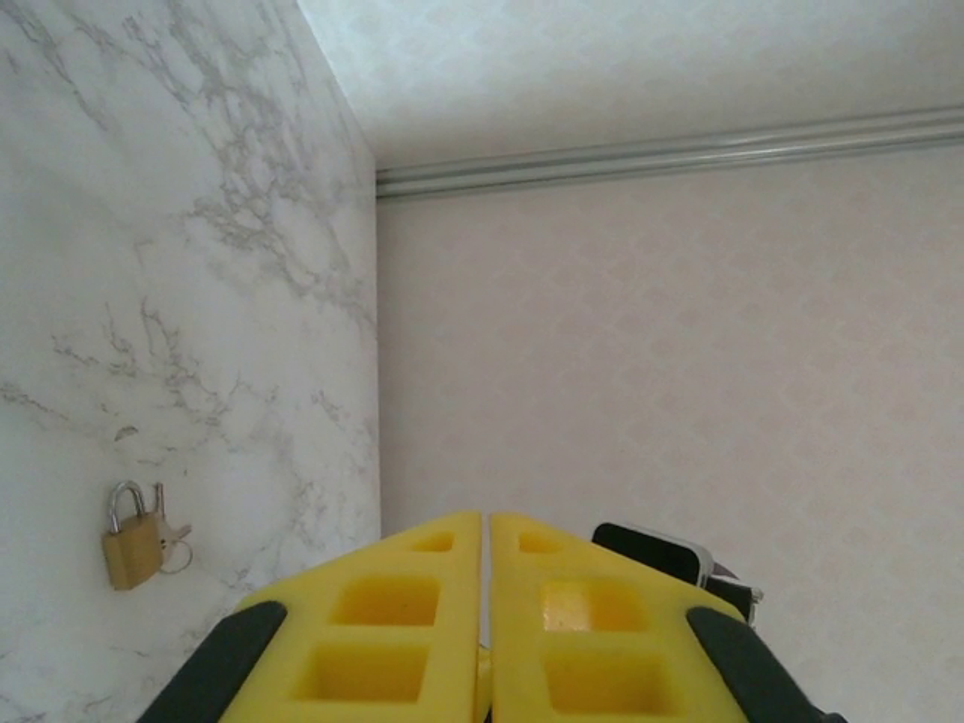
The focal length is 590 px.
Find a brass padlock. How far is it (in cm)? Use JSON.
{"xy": [131, 541], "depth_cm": 24.3}
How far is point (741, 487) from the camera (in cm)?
67.5
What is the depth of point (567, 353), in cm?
72.8
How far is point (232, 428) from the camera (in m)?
0.348
